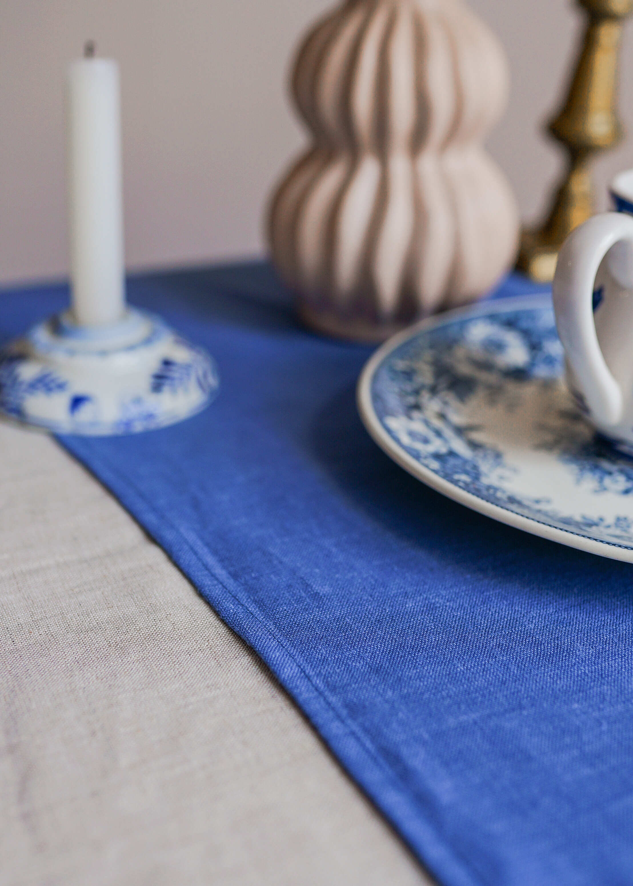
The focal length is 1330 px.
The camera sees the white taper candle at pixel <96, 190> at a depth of 56.0 cm.
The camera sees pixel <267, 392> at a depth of 60.0 cm.
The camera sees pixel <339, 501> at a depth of 50.9 cm.
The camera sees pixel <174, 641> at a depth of 43.8 cm.
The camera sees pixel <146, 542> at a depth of 48.5 cm.
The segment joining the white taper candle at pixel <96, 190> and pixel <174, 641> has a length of 21.6 cm.
